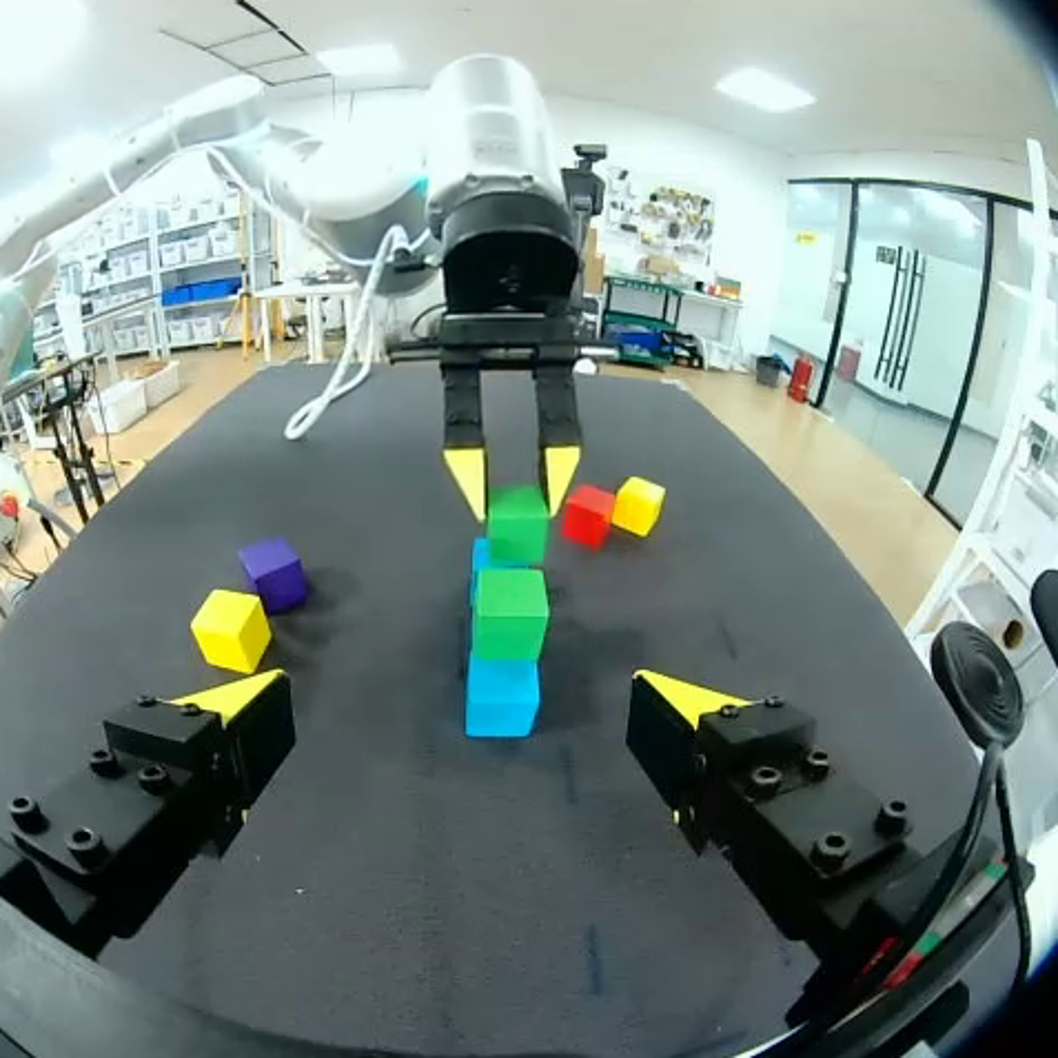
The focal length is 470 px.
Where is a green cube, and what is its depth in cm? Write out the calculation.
Position in the image: (511, 602)
Endpoints: (511, 568), (511, 657)
Size in the image = 657 - 568 = 89 px
Physical size ≈ 3.9 cm
Distance = focal length · physical size / size in the image = 470 · 3.9 / 89 = 20.6 cm
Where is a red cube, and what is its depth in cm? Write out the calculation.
Position in the image: (588, 506)
Endpoints: (580, 542), (594, 488)
Size in the image = √((594 - 580)² + (542 - 488)²) = 56 px
Physical size ≈ 4.0 cm
Distance = focal length · physical size / size in the image = 470 · 4.0 / 56 = 33.6 cm
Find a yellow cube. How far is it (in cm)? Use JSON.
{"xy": [229, 624], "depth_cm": 20.3}
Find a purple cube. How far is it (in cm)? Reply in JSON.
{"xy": [269, 562], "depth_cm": 24.7}
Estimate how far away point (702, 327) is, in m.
4.005
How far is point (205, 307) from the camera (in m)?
3.651
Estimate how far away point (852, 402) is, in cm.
308.8
